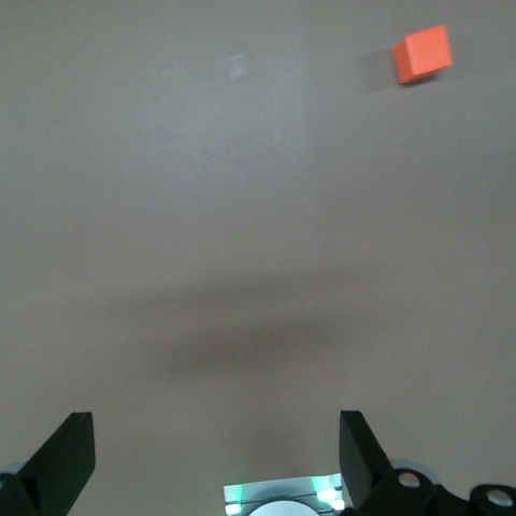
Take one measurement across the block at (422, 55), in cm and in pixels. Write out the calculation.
Physical span ≈ 5.4 cm
Edge pixels: (416, 33), (429, 75)
Span in the image = √((429 - 416)² + (75 - 33)²) = 44 px
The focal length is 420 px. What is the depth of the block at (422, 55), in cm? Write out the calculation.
Distance from the camera = focal length · physical span / span in the image = 420 · 5.4 / 44 = 51.5 cm
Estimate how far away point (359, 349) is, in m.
0.641
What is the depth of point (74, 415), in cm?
14.3
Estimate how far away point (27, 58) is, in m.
0.553
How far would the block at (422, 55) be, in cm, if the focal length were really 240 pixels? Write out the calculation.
Distance from the camera = focal length · physical span / span in the image = 240 · 5.4 / 44 = 29.5 cm
